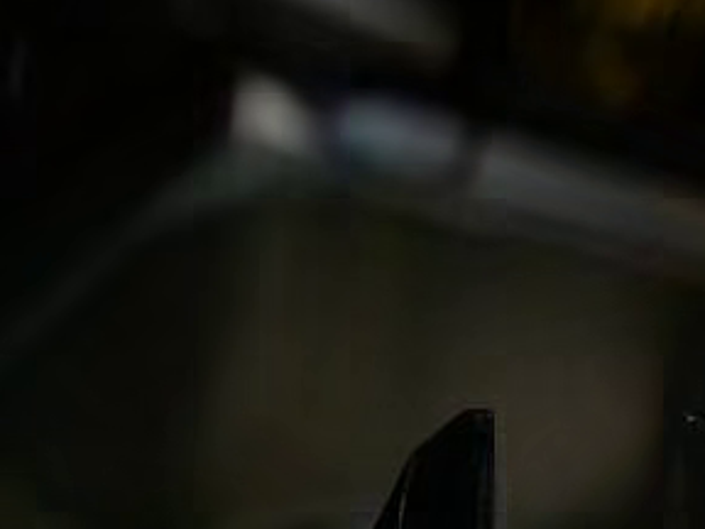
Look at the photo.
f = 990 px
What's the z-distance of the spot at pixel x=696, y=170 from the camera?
Roughly 0.347 m

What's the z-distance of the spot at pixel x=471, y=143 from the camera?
Roughly 0.356 m

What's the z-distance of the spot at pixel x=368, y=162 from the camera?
Roughly 0.355 m

